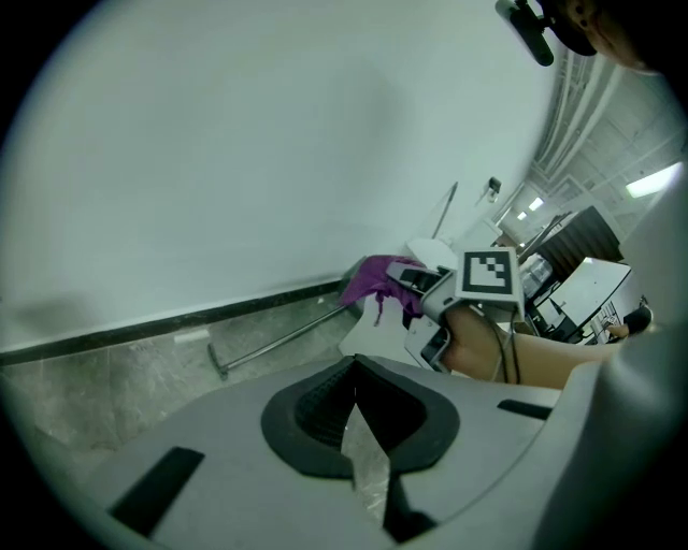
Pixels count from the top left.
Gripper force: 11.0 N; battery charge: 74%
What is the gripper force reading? The gripper force reading is 11.0 N.
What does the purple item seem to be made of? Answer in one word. Fabric
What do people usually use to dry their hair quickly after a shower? A hair dryer
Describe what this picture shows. A wide-angle view from a gripper shows a pale wall, a grey floor, and a person's arm beside a device with a black-and-white square marker, near some purple fabric.
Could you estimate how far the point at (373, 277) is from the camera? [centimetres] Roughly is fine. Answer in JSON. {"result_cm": 29}
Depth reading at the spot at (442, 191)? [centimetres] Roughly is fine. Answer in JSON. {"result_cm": 73}
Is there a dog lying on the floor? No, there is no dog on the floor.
